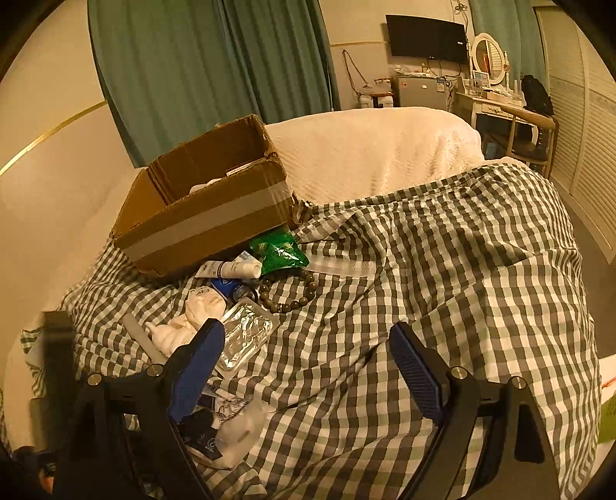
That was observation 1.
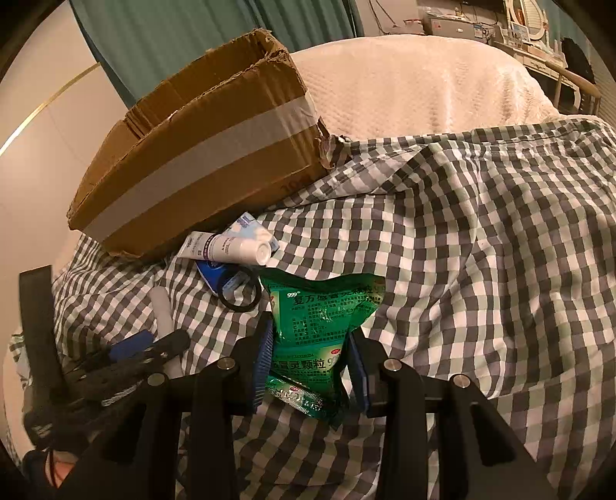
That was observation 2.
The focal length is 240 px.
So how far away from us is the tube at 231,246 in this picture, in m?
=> 0.186 meters.
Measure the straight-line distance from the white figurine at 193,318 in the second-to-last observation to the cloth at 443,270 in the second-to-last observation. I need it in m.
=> 0.314 meters.
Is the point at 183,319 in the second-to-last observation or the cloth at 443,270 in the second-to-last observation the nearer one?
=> The cloth at 443,270 in the second-to-last observation.
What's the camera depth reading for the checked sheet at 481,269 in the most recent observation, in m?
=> 0.139 meters.
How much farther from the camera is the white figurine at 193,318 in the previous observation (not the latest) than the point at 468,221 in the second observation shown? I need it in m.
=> 0.133 meters.
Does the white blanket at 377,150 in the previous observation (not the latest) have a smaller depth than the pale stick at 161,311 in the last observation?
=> No.
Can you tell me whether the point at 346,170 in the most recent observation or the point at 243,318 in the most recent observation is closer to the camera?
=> The point at 243,318 in the most recent observation.
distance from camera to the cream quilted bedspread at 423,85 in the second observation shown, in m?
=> 0.258 meters.
